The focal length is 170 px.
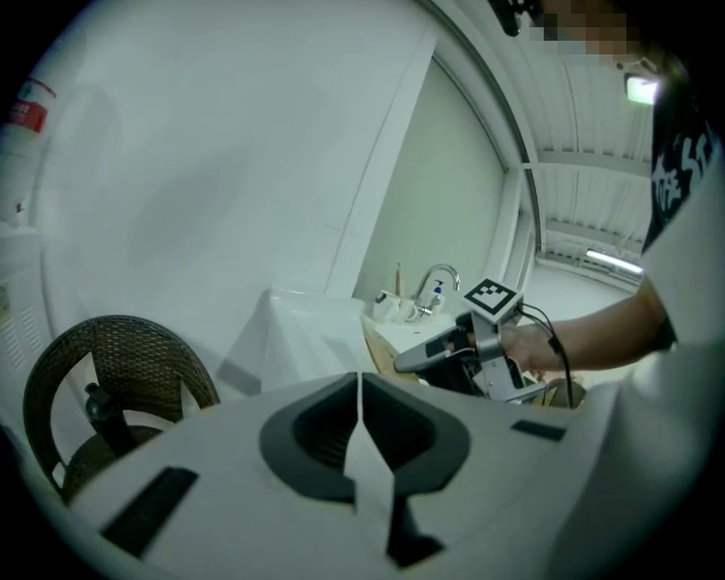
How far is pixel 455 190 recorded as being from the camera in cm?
90.0

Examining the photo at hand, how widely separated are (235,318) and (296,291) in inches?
6.91

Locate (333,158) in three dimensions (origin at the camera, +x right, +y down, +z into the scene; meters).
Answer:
(-0.078, -0.349, 0.381)

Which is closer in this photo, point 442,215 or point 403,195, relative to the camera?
point 403,195

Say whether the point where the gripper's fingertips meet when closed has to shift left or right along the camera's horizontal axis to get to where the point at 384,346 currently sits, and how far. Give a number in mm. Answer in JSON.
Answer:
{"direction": "right", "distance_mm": 26}

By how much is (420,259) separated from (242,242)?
2.566 ft

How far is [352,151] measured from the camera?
400 mm

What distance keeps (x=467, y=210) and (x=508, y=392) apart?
1.270 meters

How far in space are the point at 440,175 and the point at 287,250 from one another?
89.1cm

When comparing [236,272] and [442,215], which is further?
[442,215]

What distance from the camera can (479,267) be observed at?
1436 millimetres

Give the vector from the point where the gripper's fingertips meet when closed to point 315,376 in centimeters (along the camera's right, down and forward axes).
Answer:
(-7.0, 5.9, 9.3)

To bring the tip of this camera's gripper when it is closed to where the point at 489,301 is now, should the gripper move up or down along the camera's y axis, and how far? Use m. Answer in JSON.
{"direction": "up", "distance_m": 0.039}

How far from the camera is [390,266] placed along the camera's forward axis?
0.750 m

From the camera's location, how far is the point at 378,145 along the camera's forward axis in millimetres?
430

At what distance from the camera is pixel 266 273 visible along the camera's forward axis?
388 mm

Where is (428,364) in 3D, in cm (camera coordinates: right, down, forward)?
(8.1, 9.2, 19.5)

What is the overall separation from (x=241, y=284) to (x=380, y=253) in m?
0.514

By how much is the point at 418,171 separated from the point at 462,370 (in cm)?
84.3

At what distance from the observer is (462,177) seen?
35.90 inches

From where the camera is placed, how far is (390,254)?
73.0 cm

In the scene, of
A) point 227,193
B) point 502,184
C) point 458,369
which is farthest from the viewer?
point 502,184

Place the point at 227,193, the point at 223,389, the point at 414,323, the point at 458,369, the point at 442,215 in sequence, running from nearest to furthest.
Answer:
the point at 458,369, the point at 227,193, the point at 223,389, the point at 414,323, the point at 442,215

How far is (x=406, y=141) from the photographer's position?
1.986 ft

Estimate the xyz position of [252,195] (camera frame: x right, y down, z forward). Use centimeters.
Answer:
(-25.1, -21.5, 31.7)

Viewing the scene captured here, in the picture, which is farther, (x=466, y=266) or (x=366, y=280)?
(x=466, y=266)

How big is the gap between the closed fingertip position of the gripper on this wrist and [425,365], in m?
0.119
